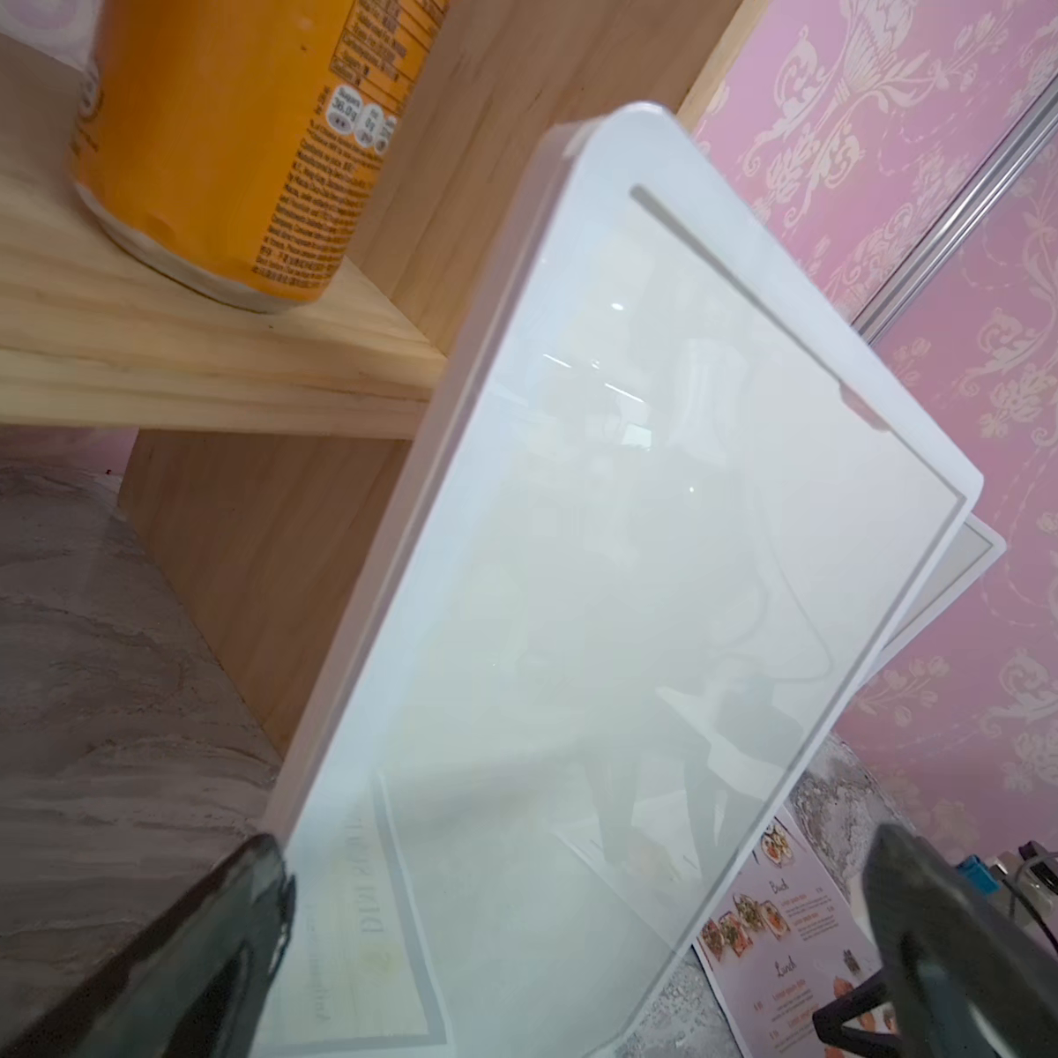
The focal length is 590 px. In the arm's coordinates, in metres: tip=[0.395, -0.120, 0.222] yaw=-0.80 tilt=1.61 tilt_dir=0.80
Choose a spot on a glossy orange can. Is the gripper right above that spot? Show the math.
Glossy orange can: at (241, 104)
Where the gripper would land: below the image
Offset right in the image ≈ -0.124 m
Offset up in the image ≈ 0.087 m
Image right, in the arm's axes = (cos(yaw), sin(yaw)) = (cos(-0.80), sin(-0.80)) = (0.697, -0.717)
Image up, in the arm's axes = (-sin(yaw), cos(yaw)) = (0.717, 0.697)
Move = offset right * image right + offset up * image up = -0.124 * (0.697, -0.717) + 0.087 * (0.717, 0.697) = (-0.024, 0.150) m
Target = tip + move = (0.395, -0.120) + (-0.024, 0.150) = (0.371, 0.030) m
Length of the move = sqrt((-0.024)^2 + 0.150^2) = 0.152 m
Lined up (within 0.02 m)? 0.152 >= 0.02, so no
